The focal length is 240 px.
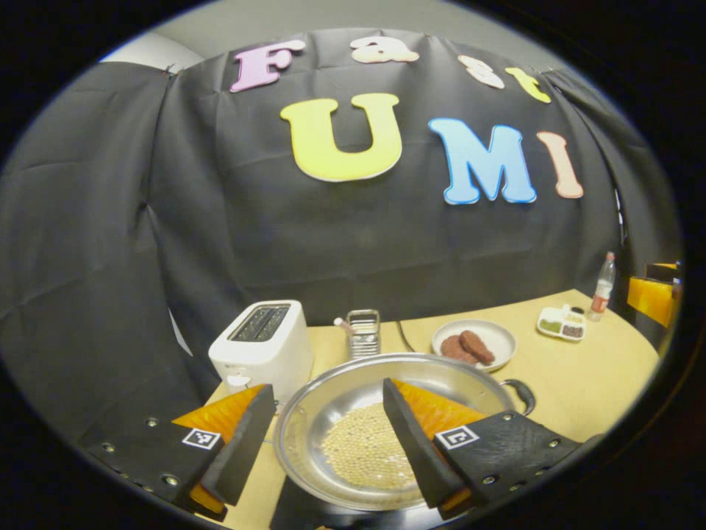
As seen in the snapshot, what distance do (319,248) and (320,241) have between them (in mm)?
24

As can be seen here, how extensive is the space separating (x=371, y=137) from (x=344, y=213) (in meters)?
0.265

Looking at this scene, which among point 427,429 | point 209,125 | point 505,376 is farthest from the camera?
point 209,125

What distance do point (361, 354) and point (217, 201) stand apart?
621mm

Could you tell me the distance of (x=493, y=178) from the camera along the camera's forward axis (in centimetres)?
61.0

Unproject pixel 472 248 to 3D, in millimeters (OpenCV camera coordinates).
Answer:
(374, -59, 667)

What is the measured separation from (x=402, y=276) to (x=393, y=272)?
0.033 metres

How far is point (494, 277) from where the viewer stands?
0.686m

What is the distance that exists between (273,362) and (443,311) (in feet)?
1.931

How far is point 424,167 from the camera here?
601 mm

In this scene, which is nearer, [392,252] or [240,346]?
[240,346]

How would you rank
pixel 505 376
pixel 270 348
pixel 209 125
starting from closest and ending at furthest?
pixel 270 348 → pixel 505 376 → pixel 209 125

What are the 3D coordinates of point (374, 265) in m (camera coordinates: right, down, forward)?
(0.063, 0.001, 0.676)

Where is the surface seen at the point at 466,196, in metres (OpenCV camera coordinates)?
(0.350, -0.233, 0.632)

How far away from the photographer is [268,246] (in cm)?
64.3

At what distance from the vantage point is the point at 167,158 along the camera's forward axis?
1.711 ft

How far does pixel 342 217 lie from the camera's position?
24.99 inches

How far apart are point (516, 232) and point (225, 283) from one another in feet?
3.196

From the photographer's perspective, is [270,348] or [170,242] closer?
[270,348]

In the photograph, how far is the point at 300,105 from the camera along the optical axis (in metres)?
0.524

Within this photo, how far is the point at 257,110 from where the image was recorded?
20.56 inches

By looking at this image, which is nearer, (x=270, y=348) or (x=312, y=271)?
(x=270, y=348)

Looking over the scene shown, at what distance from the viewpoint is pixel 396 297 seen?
27.74 inches
